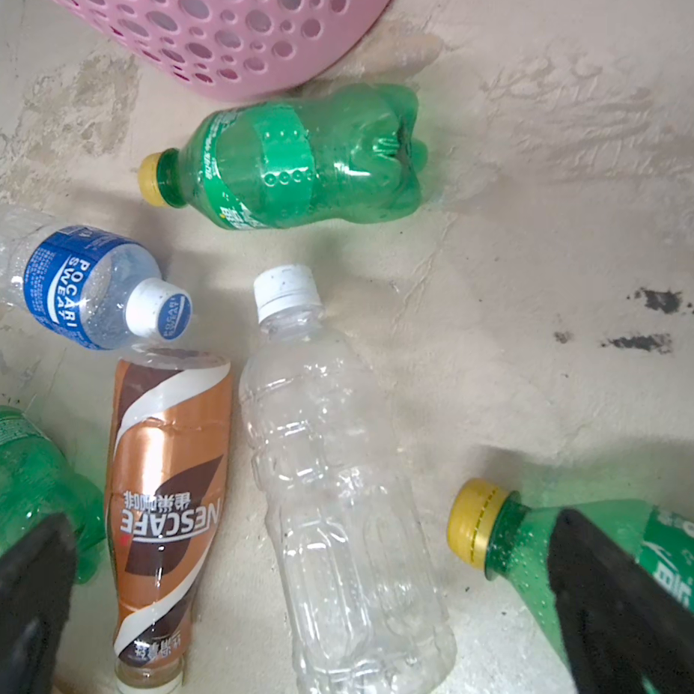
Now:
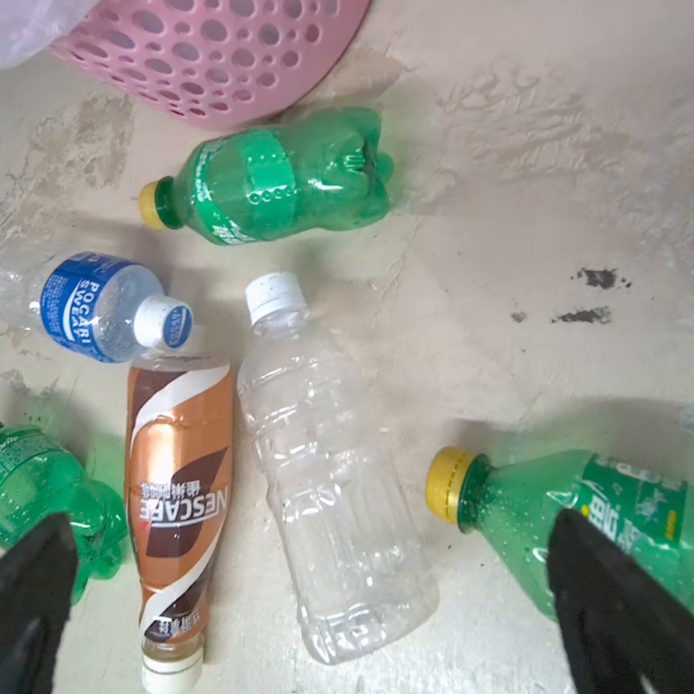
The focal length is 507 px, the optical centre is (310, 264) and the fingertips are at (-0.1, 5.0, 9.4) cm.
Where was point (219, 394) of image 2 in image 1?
[217, 397]
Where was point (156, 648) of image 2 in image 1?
[130, 673]
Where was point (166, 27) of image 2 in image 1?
out of view
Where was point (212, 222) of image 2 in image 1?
[219, 203]
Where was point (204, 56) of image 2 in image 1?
[215, 14]
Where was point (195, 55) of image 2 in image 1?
[204, 12]
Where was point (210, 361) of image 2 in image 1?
[209, 359]
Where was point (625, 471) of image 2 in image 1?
out of view
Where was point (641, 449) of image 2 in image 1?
out of view
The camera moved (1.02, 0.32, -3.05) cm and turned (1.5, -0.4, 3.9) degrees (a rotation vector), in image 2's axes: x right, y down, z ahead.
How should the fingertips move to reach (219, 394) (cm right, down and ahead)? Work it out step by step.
Match in image 1: (217, 397)
Lens distortion: small
Corrected for the turn = (217, 397) rotated by (-1.5, 0.4, -3.9) degrees = (230, 417)
Parallax in y = 417 - 394 = 23 px
Pixels from centre = 417 - 264 = 153 px
Depth = (focal length × move down - pixels from centre × move ahead) / parallax = (507 × 0.32 - 153 × (-3.05)) / 23 = (162.24 - (-466.65)) / 23 = 628.89 / 23 = 27.3 cm
Right of the camera ≈ -4.9 cm
Down from the camera ≈ 6.5 cm
From the fingertips = (right, down, depth) - fingertips = (-4.9, 6.5, 27.3) - (-0.1, 5.0, 9.4) = (-4.8, 1.5, 17.9) cm
Would the fingertips close on that exact spot? no
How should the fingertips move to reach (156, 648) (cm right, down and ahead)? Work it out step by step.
Match in image 1: (130, 673)
Lens distortion: small
Corrected for the turn = (130, 673) rotated by (-1.5, 0.4, -3.9) degrees = (159, 706)
Parallax in y = 706 - 648 = 58 px
Pixels from centre = 706 - 264 = 442 px
Depth = (focal length × move down - pixels from centre × move ahead) / parallax = (507 × 0.32 - 442 × (-3.05)) / 58 = (162.24 - (-1348.1)) / 58 = 1510.34 / 58 = 26.0 cm
Right of the camera ≈ -7.9 cm
Down from the camera ≈ 18.5 cm
From the fingertips = (right, down, depth) - fingertips = (-7.9, 18.5, 26.0) - (-0.1, 5.0, 9.4) = (-7.8, 13.5, 16.6) cm
Would the fingertips close on that exact spot? no
